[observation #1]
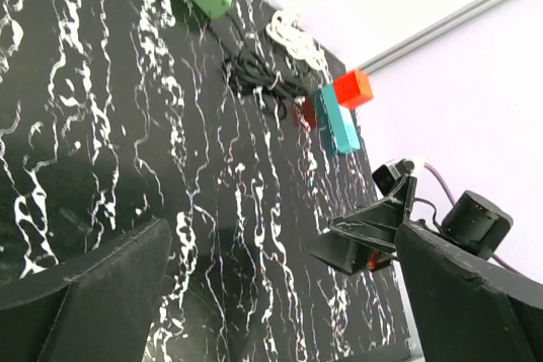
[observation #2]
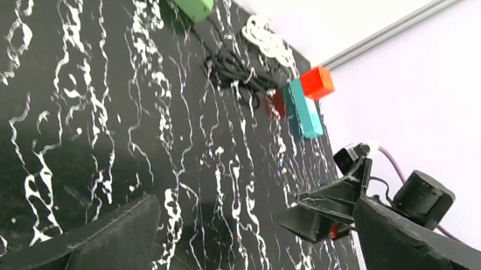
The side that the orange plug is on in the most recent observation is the right.
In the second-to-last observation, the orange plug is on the right.
